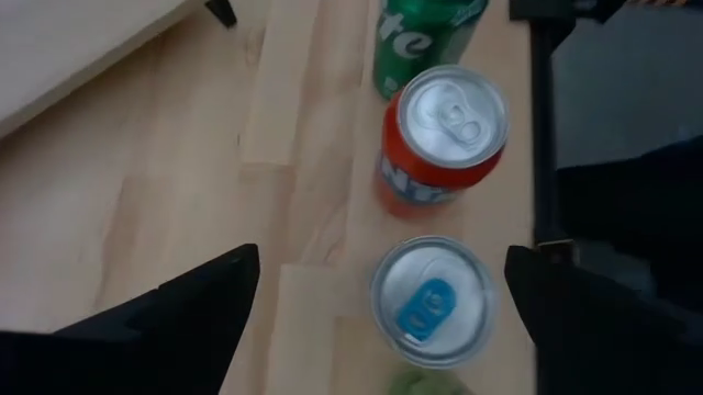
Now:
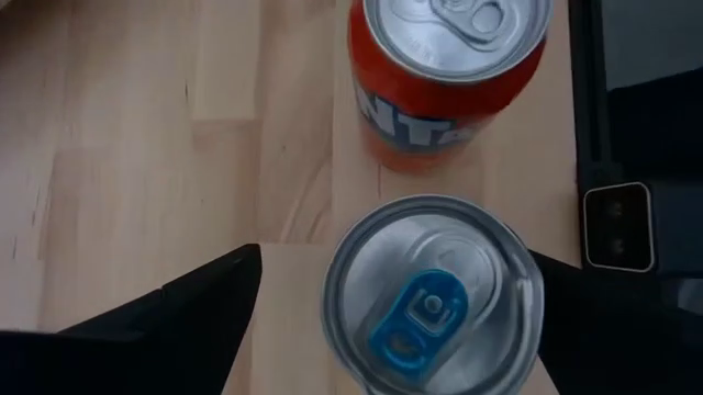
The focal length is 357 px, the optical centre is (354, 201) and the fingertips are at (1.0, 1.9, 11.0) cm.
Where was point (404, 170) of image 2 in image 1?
[405, 216]
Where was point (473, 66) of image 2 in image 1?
[460, 158]
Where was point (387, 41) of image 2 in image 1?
[409, 136]
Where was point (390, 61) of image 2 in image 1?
[410, 149]
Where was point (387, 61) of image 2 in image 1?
[408, 148]
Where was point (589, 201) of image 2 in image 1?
[539, 252]
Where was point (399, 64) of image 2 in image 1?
[415, 151]
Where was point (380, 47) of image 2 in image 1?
[404, 140]
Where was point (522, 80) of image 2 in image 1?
[487, 169]
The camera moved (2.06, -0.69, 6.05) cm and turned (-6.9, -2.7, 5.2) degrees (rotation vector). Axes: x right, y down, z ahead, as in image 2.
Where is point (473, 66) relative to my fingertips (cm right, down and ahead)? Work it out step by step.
Match in image 1: (460, 158)
Lens distortion: small
With the camera's turn undone = (460, 158) rotated by (6.9, 2.7, -5.2) degrees = (475, 102)
Disparity in y = 102 - 66 = 36 px
Pixels from centre = 102 - 201 = -99 px
Depth = (focal length · move down - pixels from centre · move ahead) / disparity = (357 · (-0.69) - (-99) · 6.05) / 36 = (-246.33 - (-598.95)) / 36 = 352.62 / 36 = 9.8 cm
Right of the camera = (x - centre x) · depth / focal length = (473 - 354) · 9.8 / 357 = 3.3 cm
Down from the camera = (y - centre y) · depth / focal length = (66 - 201) · 9.8 / 357 = -3.7 cm
From the fingertips = (right, down, depth) - fingertips = (3.3, -3.7, 9.8) - (1.0, 1.9, 11.0) = (2.3, -5.6, -1.2) cm
Between the fingers? no
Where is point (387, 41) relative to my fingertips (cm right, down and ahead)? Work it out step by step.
Match in image 1: (409, 136)
Lens distortion: small
With the camera's turn undone = (409, 136) rotated by (6.9, 2.7, -5.2) degrees = (420, 84)
Disparity in y = 84 - 41 = 43 px
Pixels from centre = 84 - 201 = -117 px
Depth = (focal length · move down - pixels from centre · move ahead) / disparity = (357 · (-0.69) - (-117) · 6.05) / 43 = (-246.33 - (-707.85)) / 43 = 461.52 / 43 = 10.7 cm
Right of the camera = (x - centre x) · depth / focal length = (387 - 354) · 10.7 / 357 = 1.0 cm
Down from the camera = (y - centre y) · depth / focal length = (41 - 201) · 10.7 / 357 = -4.8 cm
From the fingertips = (right, down, depth) - fingertips = (1.0, -4.8, 10.7) - (1.0, 1.9, 11.0) = (0.0, -6.7, -0.3) cm
Between the fingers? no
